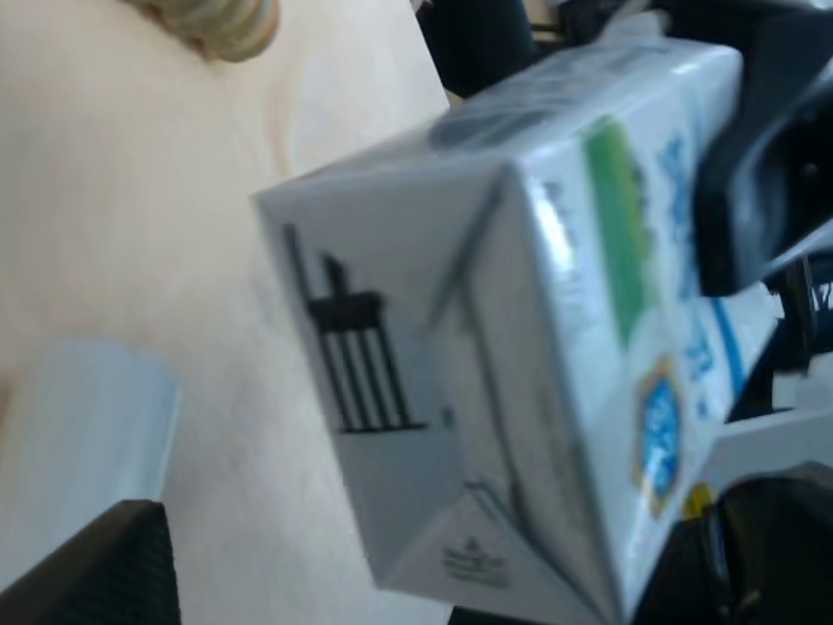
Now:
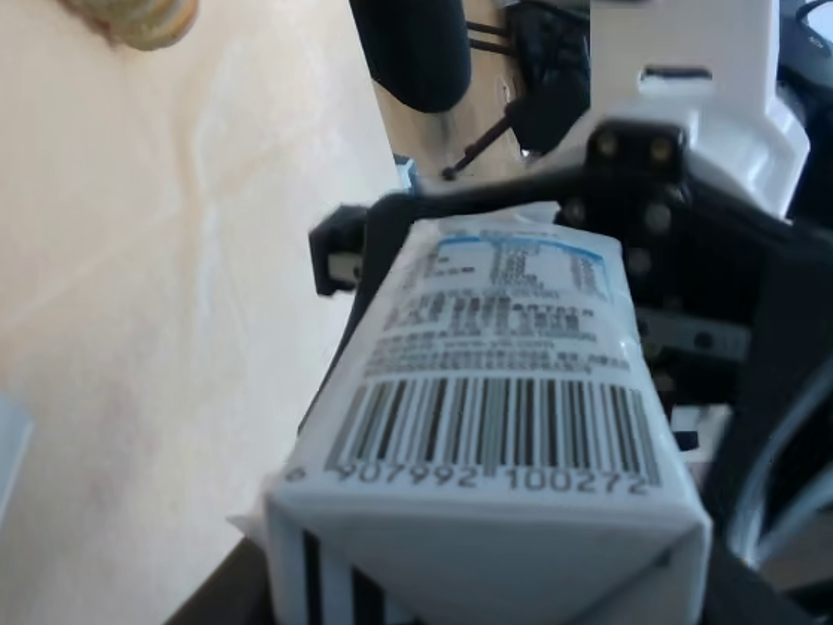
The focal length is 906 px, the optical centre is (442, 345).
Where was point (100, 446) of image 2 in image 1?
[233, 423]
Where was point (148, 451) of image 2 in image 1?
[275, 427]
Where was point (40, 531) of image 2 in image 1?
[191, 498]
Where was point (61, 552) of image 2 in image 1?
[210, 517]
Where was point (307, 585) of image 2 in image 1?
on the gripper
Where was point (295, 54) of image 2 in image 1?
[369, 57]
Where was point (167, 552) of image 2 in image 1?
[301, 520]
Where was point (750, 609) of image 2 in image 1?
on the gripper
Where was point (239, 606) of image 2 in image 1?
on the gripper
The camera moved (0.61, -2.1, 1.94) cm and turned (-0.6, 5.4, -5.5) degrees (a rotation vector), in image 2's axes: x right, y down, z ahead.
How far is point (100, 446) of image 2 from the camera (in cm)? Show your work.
In image 1: (233, 423)
Lens distortion: small
With the camera's turn undone = (233, 423) rotated by (0.6, -5.4, 5.5) degrees = (135, 390)
Disparity in y = 390 − 446 = -56 px
Pixels from centre = 390 − 345 = 45 px
Depth = (focal length × move down − pixels from centre × move ahead) / disparity = (906 × (-2.1) − 45 × 1.94) / (-56) = (-1902.6 − 87.3) / (-56) = -1989.9 / (-56) = 35.5 cm
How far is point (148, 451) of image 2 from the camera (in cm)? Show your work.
In image 1: (275, 427)
Lens distortion: small
With the camera's turn undone = (275, 427) rotated by (0.6, -5.4, 5.5) degrees = (178, 398)
Disparity in y = 398 − 451 = -53 px
Pixels from centre = 398 − 345 = 53 px
Depth = (focal length × move down − pixels from centre × move ahead) / disparity = (906 × (-2.1) − 53 × 1.94) / (-53) = (-1902.6 − 102.82) / (-53) = -2005.42 / (-53) = 37.8 cm
